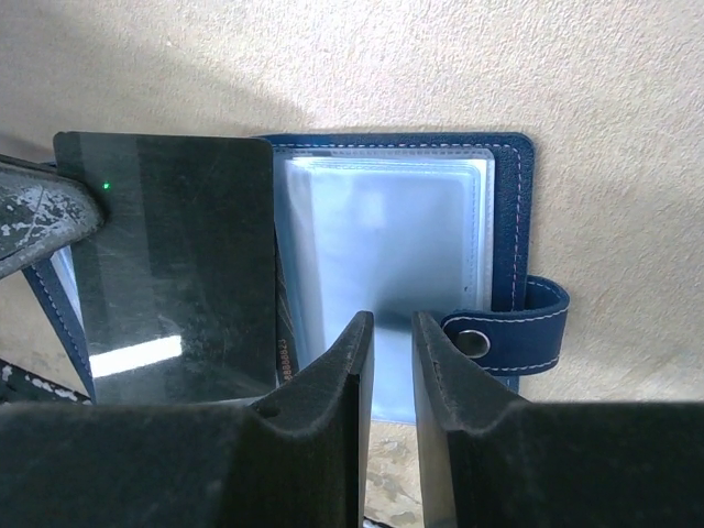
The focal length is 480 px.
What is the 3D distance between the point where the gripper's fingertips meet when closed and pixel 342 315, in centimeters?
2.0

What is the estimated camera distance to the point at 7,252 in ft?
0.416

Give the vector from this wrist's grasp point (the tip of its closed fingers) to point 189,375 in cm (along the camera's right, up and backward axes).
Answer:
(-6.6, -1.9, -1.4)

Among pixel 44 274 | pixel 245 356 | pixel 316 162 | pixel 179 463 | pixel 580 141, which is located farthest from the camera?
pixel 44 274

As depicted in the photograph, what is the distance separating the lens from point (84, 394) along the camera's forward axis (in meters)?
0.259

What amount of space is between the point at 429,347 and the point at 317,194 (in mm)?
62

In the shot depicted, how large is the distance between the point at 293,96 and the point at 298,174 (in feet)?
0.074

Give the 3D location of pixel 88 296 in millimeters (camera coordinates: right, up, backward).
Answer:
(-77, -10, -147)

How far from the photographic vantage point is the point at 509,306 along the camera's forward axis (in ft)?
0.453

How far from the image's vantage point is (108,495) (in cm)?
3.2

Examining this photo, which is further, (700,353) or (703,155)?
(700,353)

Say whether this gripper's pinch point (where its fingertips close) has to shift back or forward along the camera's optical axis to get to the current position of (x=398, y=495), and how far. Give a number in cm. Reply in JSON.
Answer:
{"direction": "forward", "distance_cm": 5.8}

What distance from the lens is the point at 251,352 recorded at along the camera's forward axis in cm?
16.4

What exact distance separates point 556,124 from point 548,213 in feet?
0.080

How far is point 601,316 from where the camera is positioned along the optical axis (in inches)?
5.37

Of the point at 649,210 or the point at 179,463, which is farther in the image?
the point at 649,210

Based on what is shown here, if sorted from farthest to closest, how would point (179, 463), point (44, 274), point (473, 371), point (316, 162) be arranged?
point (44, 274) → point (316, 162) → point (473, 371) → point (179, 463)

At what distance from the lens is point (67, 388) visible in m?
0.263

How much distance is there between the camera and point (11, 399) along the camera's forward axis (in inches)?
11.12

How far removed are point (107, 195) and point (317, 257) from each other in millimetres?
61

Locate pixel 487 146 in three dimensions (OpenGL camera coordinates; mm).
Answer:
(36, 31, -125)

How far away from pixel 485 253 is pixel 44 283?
0.179 metres

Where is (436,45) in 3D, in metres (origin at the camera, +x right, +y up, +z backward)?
(0.022, 0.056, -0.122)

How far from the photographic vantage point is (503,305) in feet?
0.455

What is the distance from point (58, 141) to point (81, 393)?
0.580 feet

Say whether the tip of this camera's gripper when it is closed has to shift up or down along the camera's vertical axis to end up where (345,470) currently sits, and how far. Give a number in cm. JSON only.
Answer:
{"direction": "down", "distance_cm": 1.8}

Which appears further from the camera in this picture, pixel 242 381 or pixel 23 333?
pixel 23 333
